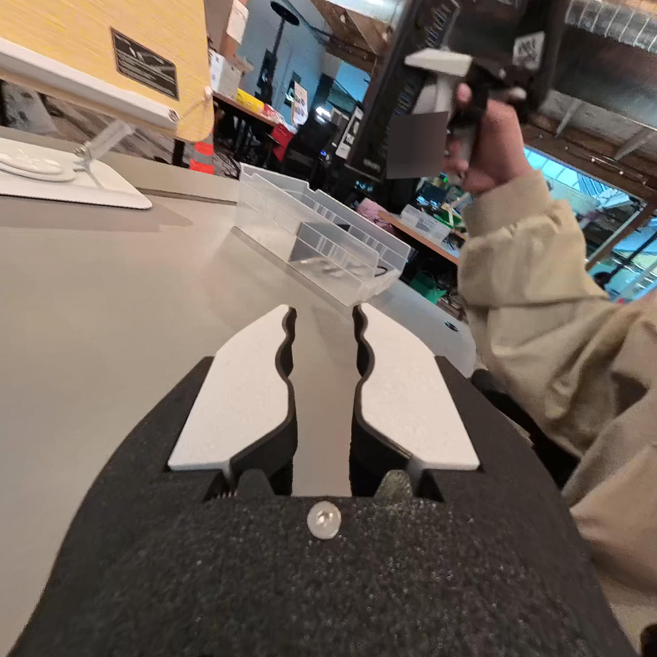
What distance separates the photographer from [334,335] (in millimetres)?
365

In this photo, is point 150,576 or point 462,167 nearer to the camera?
point 150,576

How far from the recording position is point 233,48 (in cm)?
459.4

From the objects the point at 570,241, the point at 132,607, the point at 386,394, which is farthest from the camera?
the point at 570,241

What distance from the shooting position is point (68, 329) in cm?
20.3

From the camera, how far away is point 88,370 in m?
0.187

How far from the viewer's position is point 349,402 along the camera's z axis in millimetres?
278

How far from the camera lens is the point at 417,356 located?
0.305ft

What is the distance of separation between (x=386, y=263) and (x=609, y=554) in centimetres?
49.7

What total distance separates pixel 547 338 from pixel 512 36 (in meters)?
4.529

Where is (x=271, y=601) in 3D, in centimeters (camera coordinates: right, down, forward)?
(-0.8, 4.0, 4.0)

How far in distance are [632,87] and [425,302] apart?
4.092m

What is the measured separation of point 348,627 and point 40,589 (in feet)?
0.502

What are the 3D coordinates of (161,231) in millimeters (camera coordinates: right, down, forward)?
(-226, -131, 372)

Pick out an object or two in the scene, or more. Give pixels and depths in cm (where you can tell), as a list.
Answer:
- beige sleeve [533,284]: 34.1 cm
- clear plastic bin [320,245]

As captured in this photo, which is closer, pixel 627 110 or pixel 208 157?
pixel 208 157

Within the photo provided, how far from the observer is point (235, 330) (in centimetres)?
28.5

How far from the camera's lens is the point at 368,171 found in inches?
13.56
